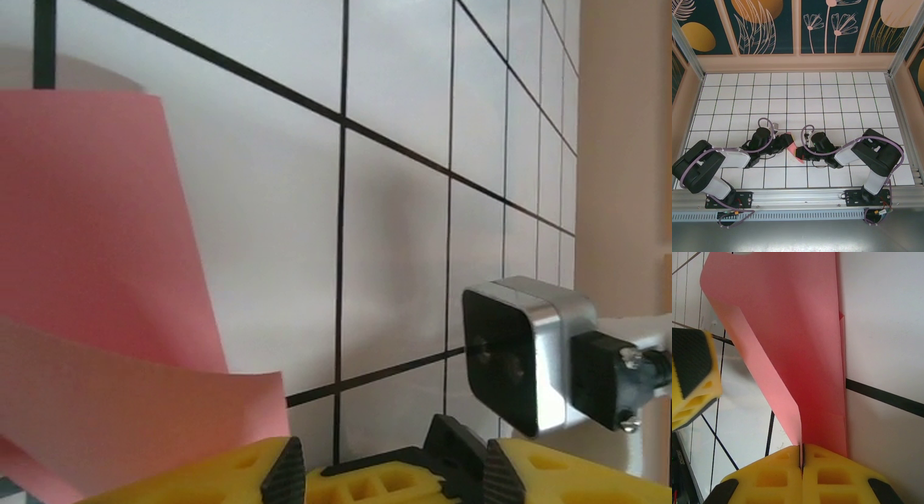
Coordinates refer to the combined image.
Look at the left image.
Question: For the pink sheet located at (x=98, y=282), what's the left/right correction for the gripper, in cm? Reply in plain English.
Answer: About 6.5 centimeters left, I think.

Question: How far in front of the end effector tip, along its axis, is the pink sheet located at (x=98, y=282), in cm? Reply in plain English.
Answer: 2.5 centimeters from the fingertips.

Question: What vertical jog, in the end effector's frame, puts the fingertips in line with the pink sheet located at (x=98, y=282), in cm? Reply in plain English.
Answer: Looks like 2.6 centimeters up.

